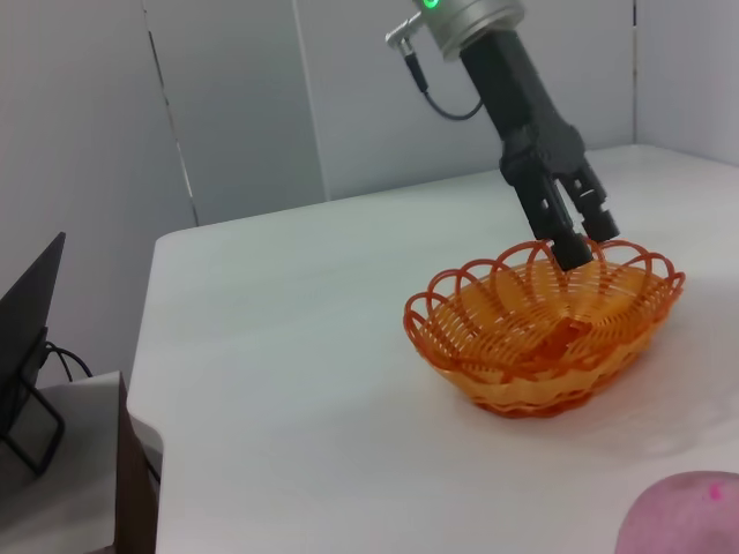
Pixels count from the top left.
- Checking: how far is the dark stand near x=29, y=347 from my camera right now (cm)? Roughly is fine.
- 85 cm
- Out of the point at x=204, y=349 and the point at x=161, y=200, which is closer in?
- the point at x=204, y=349
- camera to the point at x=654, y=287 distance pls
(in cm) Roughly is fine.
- 39 cm
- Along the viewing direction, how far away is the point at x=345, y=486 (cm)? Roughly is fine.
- 32 cm
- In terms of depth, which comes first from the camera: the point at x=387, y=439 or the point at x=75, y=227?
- the point at x=387, y=439
